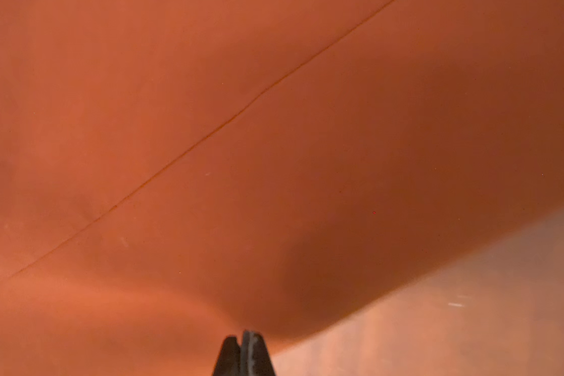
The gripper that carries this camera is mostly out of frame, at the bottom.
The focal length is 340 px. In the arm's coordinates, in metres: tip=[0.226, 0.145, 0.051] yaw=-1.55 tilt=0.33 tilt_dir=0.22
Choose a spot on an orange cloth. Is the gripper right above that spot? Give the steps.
Orange cloth: pixel (159, 103)
Going straight down, the gripper lands at: (260, 285)
Gap right in the image ≈ -0.037 m
Gap up in the image ≈ 0.067 m
Image right, in the arm's axes = (cos(yaw), sin(yaw)) = (cos(-1.55), sin(-1.55)) = (0.021, -1.000)
Image up, in the arm's axes = (-sin(yaw), cos(yaw)) = (1.000, 0.021)
Move = gap right × image right + gap up × image up = -0.037 × (0.021, -1.000) + 0.067 × (1.000, 0.021) = (0.066, 0.038) m
New position = tip + move = (0.226, 0.145) + (0.066, 0.038) = (0.292, 0.183) m
Distance to move = √(0.066² + 0.038²) = 0.076 m
Lined up (within 0.02 m)? 0.076 ≥ 0.02, so no
